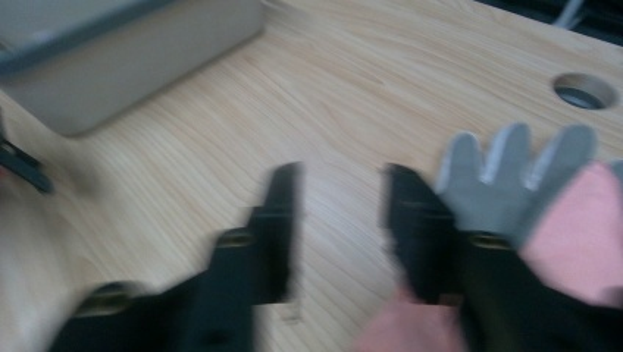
1. If I'm looking through this camera, how far away is the point at (15,181)?
(1) 3.0 inches
(2) 10.7 inches
(3) 5.7 inches
(4) 20.2 inches
(2)
2. What's the distance to the point at (460,251) from the camera position?
(1) 5.5 inches
(2) 1.5 inches
(3) 2.8 inches
(3)
3. farther from camera: the point at (172,21) than the point at (538,176)?
(1) Yes
(2) No
(1)
